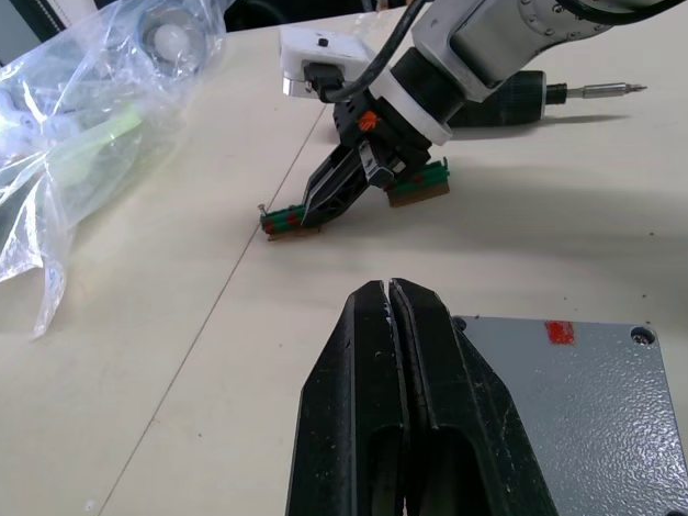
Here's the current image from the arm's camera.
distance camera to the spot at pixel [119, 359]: 0.28 m.
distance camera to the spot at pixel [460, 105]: 0.25 m.
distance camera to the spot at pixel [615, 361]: 0.13 m.
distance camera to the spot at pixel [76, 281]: 0.34 m.
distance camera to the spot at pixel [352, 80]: 0.24 m.
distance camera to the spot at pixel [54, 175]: 0.33 m.
